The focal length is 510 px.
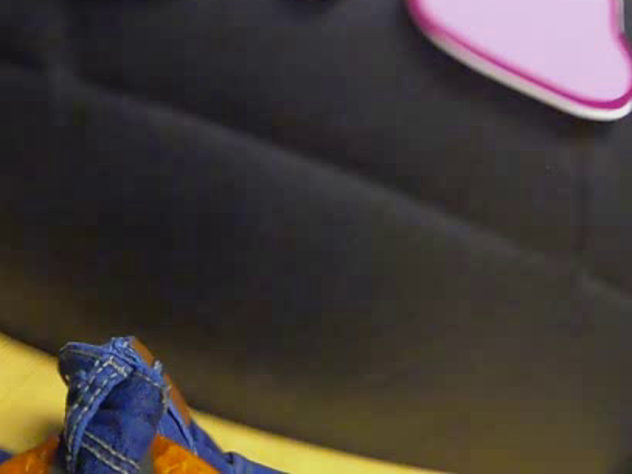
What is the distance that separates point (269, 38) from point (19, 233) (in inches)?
12.52

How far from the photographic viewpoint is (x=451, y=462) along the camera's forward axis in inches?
24.98

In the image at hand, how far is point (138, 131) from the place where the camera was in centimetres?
39.6

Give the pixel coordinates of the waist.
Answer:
(112, 395)

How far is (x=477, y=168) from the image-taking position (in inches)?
17.54

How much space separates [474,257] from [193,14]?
0.364 metres

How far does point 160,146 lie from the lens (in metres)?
0.406

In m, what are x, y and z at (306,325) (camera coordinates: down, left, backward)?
(0.098, 0.006, -0.493)

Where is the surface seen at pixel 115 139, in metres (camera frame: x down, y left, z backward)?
(-0.098, 0.169, -0.396)

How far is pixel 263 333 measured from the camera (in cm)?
49.2

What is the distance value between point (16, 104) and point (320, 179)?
284mm

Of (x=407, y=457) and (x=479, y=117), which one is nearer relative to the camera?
(x=479, y=117)

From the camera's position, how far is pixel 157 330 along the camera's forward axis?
48.1 centimetres

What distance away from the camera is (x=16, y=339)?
493 millimetres

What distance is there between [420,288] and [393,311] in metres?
0.037

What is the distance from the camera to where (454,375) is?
553mm

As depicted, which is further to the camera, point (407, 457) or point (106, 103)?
point (407, 457)
